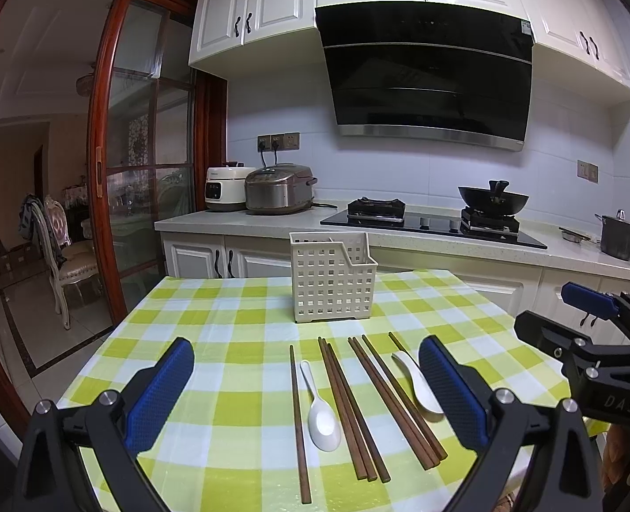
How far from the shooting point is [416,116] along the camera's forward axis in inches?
40.88

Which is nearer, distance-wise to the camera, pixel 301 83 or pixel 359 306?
pixel 359 306

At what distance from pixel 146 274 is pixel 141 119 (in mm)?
818

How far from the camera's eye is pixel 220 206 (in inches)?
49.92

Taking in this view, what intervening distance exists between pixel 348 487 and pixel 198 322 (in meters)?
0.39

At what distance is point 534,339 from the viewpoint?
114 mm

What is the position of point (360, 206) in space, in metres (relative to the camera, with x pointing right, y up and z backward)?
(0.172, 0.187, -1.010)

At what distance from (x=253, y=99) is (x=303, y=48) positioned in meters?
0.48

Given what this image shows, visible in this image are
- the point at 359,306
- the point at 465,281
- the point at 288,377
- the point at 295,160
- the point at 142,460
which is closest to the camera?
the point at 142,460

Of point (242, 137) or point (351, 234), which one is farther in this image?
point (242, 137)

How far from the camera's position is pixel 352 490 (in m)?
0.18

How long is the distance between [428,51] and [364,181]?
72.9cm

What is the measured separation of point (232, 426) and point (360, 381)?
174 mm

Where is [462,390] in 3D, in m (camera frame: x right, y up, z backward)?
(0.050, -0.045, -0.074)

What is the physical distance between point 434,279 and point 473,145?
0.86 metres

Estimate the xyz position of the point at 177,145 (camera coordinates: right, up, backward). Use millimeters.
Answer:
(-791, 646, -1342)

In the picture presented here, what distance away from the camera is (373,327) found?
464 mm

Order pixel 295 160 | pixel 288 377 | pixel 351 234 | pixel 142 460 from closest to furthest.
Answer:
pixel 142 460, pixel 288 377, pixel 351 234, pixel 295 160

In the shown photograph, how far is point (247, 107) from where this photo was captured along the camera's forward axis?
1426 mm

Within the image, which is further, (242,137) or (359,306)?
(242,137)

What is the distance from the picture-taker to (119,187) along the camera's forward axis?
1.01 meters

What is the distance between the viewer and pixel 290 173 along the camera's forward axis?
1100 millimetres

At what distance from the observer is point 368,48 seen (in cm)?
86.6
